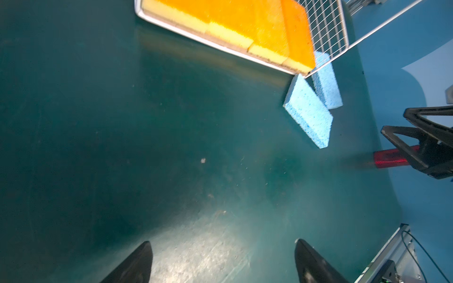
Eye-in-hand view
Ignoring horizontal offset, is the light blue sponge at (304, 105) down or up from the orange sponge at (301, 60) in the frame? down
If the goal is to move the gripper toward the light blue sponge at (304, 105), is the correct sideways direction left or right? right
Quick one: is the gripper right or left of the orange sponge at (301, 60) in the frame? left
